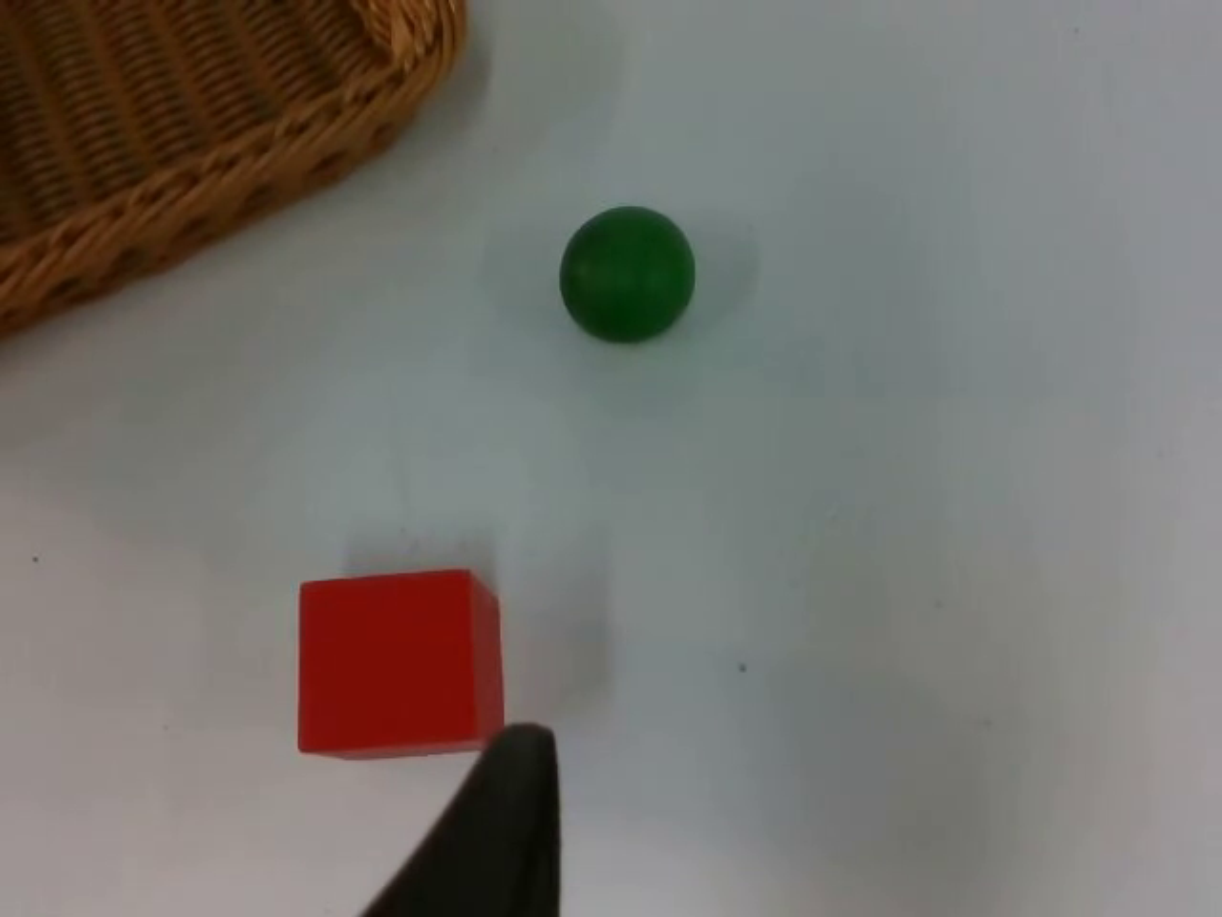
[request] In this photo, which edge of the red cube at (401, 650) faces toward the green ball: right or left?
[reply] right
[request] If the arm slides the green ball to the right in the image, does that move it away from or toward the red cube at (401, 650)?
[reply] away from
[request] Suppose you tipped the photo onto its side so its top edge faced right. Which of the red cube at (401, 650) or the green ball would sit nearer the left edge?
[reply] the red cube
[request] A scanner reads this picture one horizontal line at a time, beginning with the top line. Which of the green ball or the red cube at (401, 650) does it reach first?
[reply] the green ball
